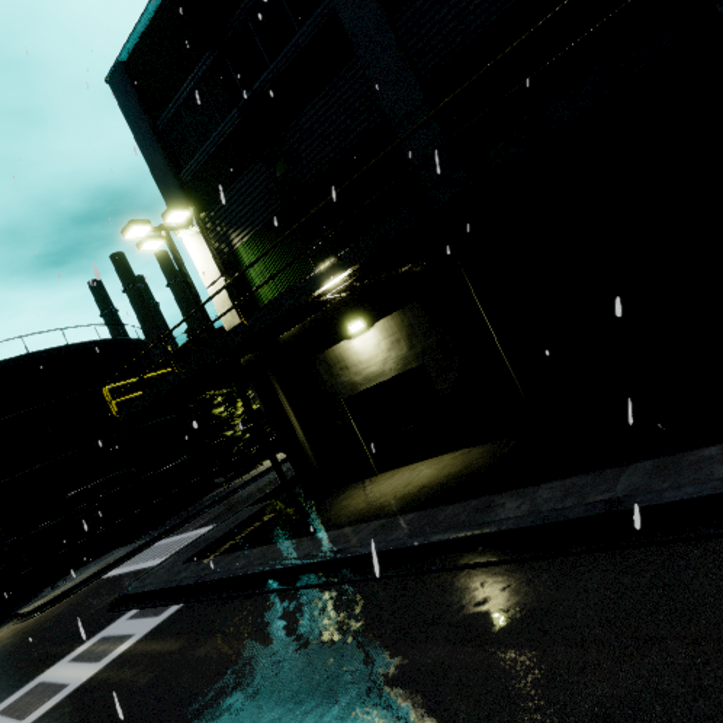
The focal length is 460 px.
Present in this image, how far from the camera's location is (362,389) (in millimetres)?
12897

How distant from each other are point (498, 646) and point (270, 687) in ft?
10.3

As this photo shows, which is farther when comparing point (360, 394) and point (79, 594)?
point (79, 594)

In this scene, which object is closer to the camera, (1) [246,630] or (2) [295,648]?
(2) [295,648]

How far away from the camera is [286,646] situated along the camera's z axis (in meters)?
6.84

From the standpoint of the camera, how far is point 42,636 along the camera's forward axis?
1513 centimetres

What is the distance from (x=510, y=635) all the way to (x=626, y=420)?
16.6ft

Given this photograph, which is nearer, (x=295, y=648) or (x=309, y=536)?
(x=295, y=648)

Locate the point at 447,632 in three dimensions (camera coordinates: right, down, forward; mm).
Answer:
(1004, 3120, 5322)

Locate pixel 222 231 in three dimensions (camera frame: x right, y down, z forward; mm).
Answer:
(-4209, -3959, 14383)

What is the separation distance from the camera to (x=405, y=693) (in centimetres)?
471

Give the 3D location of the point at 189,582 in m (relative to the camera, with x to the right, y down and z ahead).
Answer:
(-4.24, 5.50, 11.74)

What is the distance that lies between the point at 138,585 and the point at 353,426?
26.8 ft

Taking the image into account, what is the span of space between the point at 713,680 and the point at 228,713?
5.39 meters

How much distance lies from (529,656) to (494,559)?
1.87 m

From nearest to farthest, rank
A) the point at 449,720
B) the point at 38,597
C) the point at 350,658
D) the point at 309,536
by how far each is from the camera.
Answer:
the point at 449,720 → the point at 350,658 → the point at 309,536 → the point at 38,597

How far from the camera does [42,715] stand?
8.83 meters

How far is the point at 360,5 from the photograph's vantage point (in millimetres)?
10048

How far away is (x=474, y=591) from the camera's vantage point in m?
5.85

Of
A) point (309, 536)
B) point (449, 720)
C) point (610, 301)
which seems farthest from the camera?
point (309, 536)

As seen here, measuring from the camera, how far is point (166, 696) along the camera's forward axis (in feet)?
23.6

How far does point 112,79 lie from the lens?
15141 mm

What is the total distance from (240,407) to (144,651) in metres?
31.2
